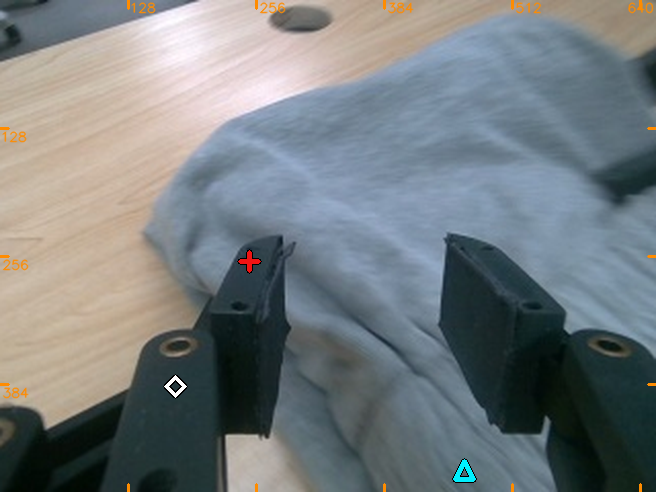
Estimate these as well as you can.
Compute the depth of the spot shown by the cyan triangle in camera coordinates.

11.4 cm

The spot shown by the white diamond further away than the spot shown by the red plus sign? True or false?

false

